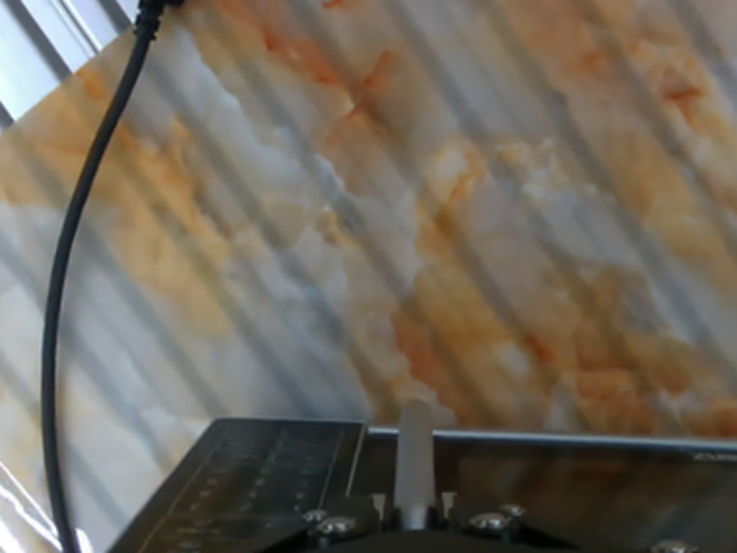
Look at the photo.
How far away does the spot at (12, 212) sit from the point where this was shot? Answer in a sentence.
Its depth is about 19 in.
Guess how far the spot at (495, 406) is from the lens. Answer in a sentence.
The camera is 19 in from the spot at (495, 406).
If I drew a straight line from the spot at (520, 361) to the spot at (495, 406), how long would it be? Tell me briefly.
About 1 in apart.
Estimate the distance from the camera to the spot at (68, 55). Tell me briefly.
18 in or so.
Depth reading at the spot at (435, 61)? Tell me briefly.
Approximately 18 in.
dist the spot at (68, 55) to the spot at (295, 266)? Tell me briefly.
Close to 6 in.
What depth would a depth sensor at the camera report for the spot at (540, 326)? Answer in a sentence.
The camera is 18 in from the spot at (540, 326).
